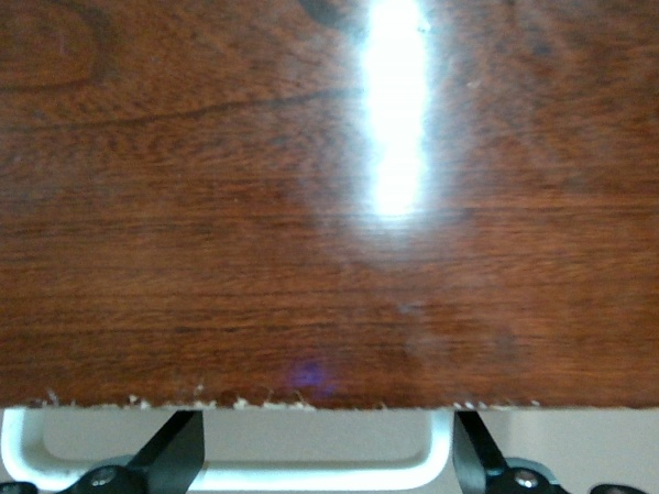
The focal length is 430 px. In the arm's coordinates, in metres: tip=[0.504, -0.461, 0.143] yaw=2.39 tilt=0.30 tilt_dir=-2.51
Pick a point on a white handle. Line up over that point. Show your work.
White handle: pixel (28, 459)
Where the gripper would land: (329, 418)
Error right in the picture ≈ -0.111 m
Error up in the picture ≈ -0.007 m
Picture right, in the arm's axes = (cos(yaw), sin(yaw)) = (cos(2.39), sin(2.39)) = (-0.731, 0.683)
Picture up, in the arm's axes = (-sin(yaw), cos(yaw)) = (-0.683, -0.731)
Move = error right · picture right + error up · picture up = -0.111 · (-0.731, 0.683) + (-0.007) · (-0.683, -0.731) = (0.086, -0.071) m
New position = tip + move = (0.504, -0.461) + (0.086, -0.071) = (0.590, -0.532) m
Distance to move = √(0.086² + (-0.071)²) = 0.112 m
Lined up before moving (within 0.02 m)? 0.112 ≥ 0.02, so no
